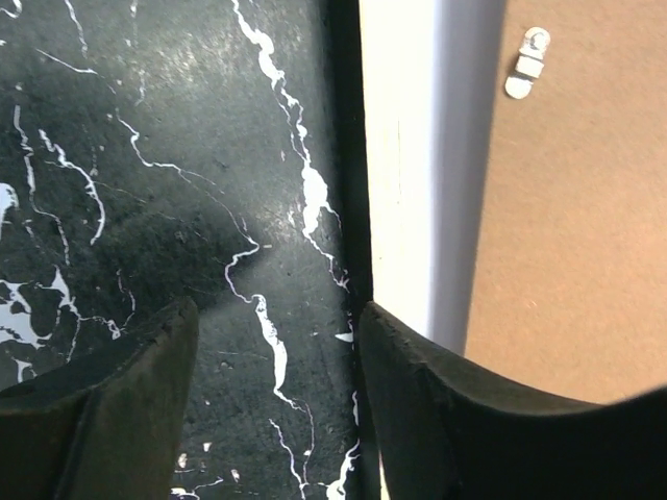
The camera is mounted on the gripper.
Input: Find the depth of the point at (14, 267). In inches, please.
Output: Maybe 5.5 inches.
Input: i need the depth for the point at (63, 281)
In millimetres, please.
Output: 148 millimetres or so.
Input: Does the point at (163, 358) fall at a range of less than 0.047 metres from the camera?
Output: no
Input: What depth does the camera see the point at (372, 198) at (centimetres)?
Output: It's about 17.4 centimetres away.
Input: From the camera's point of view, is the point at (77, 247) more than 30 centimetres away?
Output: no
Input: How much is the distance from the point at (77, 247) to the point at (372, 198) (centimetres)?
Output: It comes to 10.8 centimetres.
